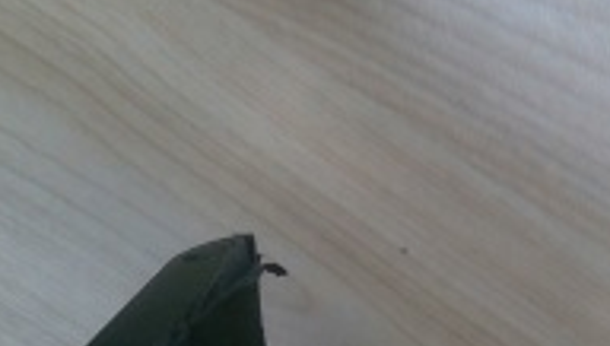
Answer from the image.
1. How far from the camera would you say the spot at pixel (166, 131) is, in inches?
6.3 in.
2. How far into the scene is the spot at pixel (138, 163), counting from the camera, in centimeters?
16.2 cm.
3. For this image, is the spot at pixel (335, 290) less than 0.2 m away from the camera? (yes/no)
Yes.
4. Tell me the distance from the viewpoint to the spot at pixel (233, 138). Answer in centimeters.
15.9 cm.
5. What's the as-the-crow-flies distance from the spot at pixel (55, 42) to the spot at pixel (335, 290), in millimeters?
80 mm.
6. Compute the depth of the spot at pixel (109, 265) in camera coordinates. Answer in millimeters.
165 mm.
